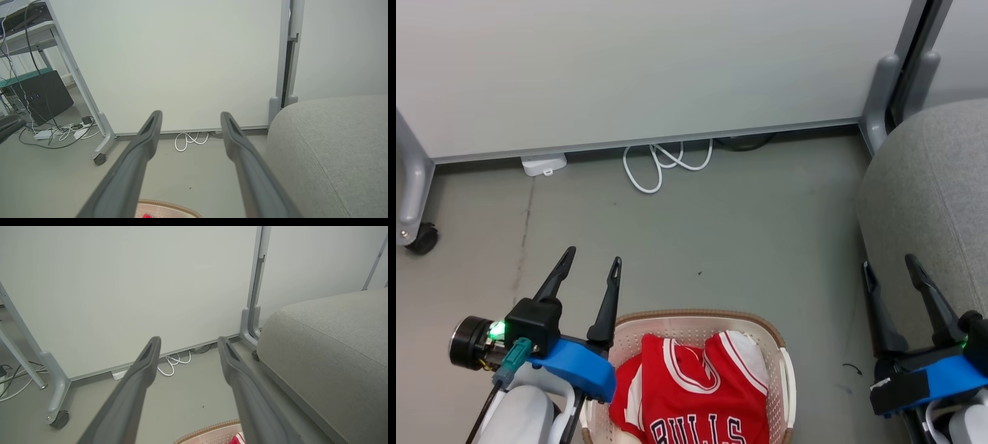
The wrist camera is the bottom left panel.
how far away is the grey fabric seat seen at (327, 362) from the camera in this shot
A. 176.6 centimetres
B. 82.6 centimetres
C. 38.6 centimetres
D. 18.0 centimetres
C.
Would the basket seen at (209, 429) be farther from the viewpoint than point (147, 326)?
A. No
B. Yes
A.
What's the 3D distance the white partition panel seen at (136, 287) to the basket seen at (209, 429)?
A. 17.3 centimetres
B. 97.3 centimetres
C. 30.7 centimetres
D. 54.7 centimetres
D.
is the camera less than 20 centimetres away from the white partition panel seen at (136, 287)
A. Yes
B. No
B.
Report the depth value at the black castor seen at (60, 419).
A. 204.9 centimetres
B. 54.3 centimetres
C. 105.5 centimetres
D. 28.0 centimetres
B.
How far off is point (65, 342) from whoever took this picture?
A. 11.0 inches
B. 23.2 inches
B.
